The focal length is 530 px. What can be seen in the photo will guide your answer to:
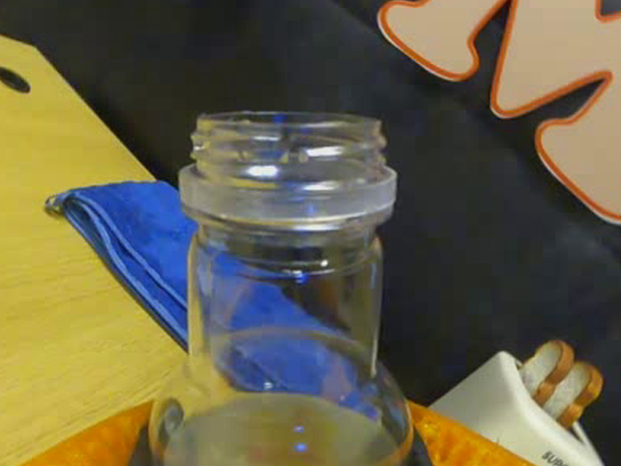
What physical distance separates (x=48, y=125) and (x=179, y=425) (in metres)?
0.579

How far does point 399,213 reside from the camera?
554 millimetres

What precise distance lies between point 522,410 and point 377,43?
444 mm

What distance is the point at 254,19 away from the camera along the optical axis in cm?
56.5

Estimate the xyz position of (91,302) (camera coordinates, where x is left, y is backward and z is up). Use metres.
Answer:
(0.171, -0.372, -0.065)

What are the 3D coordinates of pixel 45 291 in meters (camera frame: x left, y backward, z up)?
(0.197, -0.343, -0.054)

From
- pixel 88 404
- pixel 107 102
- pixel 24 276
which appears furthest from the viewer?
pixel 107 102

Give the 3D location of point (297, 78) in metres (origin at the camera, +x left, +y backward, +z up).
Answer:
(0.014, -0.563, 0.202)

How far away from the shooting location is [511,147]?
506 millimetres

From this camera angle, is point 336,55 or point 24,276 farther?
point 336,55

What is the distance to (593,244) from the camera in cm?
49.6

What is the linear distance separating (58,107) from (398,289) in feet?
1.692

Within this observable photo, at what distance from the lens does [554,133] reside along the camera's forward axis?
0.490 metres

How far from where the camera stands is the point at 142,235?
470 millimetres

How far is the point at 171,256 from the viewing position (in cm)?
48.0

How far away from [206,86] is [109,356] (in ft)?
1.331

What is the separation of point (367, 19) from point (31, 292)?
1.530 ft

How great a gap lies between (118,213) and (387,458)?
42.0cm

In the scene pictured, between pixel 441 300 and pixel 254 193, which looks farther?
pixel 441 300

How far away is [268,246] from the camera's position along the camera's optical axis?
0.287ft

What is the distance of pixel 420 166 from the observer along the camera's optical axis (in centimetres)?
53.8

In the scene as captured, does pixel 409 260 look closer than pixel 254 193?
No

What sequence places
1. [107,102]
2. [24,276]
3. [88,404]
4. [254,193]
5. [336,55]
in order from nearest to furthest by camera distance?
[254,193] < [88,404] < [24,276] < [336,55] < [107,102]
